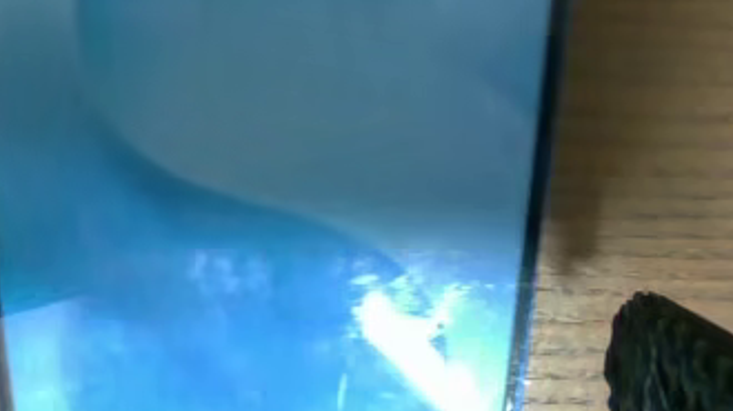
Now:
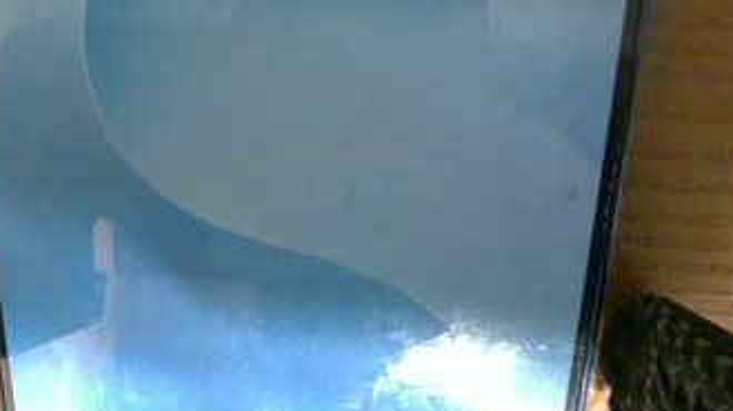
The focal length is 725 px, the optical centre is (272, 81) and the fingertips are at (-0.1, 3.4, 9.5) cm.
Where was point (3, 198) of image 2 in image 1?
[1, 163]
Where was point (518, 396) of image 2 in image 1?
[469, 333]
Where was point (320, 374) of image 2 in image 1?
[294, 322]
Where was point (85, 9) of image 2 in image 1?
out of view
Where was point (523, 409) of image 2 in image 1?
[473, 346]
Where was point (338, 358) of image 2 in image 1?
[310, 306]
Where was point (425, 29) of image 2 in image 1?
[377, 1]
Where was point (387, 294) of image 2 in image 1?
[352, 246]
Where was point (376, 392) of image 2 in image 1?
[344, 334]
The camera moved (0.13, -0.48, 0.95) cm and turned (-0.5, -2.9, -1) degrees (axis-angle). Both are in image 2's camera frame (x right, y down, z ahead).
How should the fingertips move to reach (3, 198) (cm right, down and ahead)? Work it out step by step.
In image 1: (1, 163)
Lens distortion: small
Corrected for the turn = (1, 163) rotated by (0.5, 2.9, 1) degrees = (41, 151)
Disparity in y = 151 - 198 = -47 px
Pixels from centre = 151 - 81 = 70 px
Depth = (focal length * move down - pixels from centre * move ahead) / disparity = (725 * (-0.48) - 70 * 0.95) / (-47) = (-348 - 66.5) / (-47) = -414.5 / (-47) = 8.8 cm
Right of the camera = (x - centre x) * depth / focal length = (3 - 272) * 8.8 / 725 = -3.3 cm
Down from the camera = (y - centre y) * depth / focal length = (198 - 81) * 8.8 / 725 = 1.4 cm
From the fingertips = (right, down, depth) - fingertips = (-3.3, 1.4, 8.8) - (-0.1, 3.4, 9.5) = (-3.2, -2.0, -0.7) cm
Between the fingers? no
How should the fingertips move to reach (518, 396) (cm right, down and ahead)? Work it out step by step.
In image 1: (469, 333)
Lens distortion: small
Corrected for the turn = (469, 333) rotated by (0.5, 2.9, 1) degrees = (504, 333)
Disparity in y = 333 - 396 = -63 px
Pixels from centre = 333 - 81 = 252 px
Depth = (focal length * move down - pixels from centre * move ahead) / disparity = (725 * (-0.48) - 252 * 0.95) / (-63) = (-348 - 239.4) / (-63) = -587.4 / (-63) = 9.3 cm
Right of the camera = (x - centre x) * depth / focal length = (518 - 272) * 9.3 / 725 = 3.2 cm
Down from the camera = (y - centre y) * depth / focal length = (396 - 81) * 9.3 / 725 = 4.0 cm
From the fingertips = (right, down, depth) - fingertips = (3.2, 4.0, 9.3) - (-0.1, 3.4, 9.5) = (3.3, 0.6, -0.2) cm
Between the fingers? maybe
